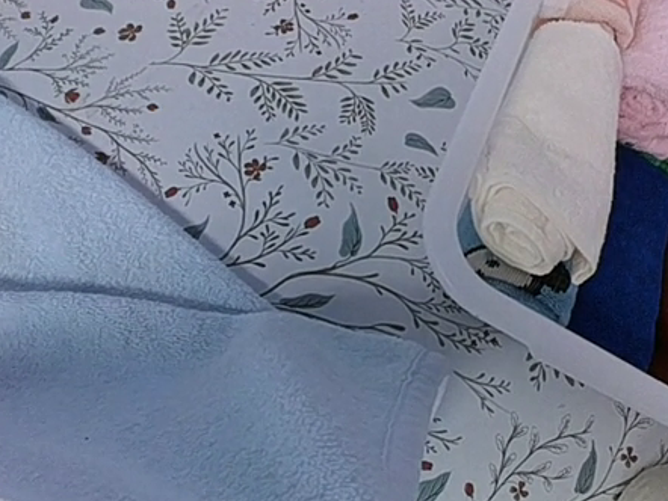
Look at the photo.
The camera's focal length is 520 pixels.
Estimate the camera's range to point <581, 100>. Measure in m. No need to be exact.
Answer:
Roughly 0.22 m.
How far is point <76, 178> from me, looking through this camera (m)? No need to be exact.
Answer:
Roughly 0.27 m.
Tell which is farther away: point <265, 178> or point <266, 332>.
Answer:
Point <265, 178>.
Has point <649, 11> got more than 0.11 m of space between it and the camera?
Answer:
Yes.
Give an estimate of the distance between point <425, 168> and point <76, 178>. Measure in m. No need to be exact.
Answer:
Roughly 0.21 m.
How far away from the viewer does point <425, 168> sit (m)? No need to be exact.
Answer:
Roughly 0.32 m.
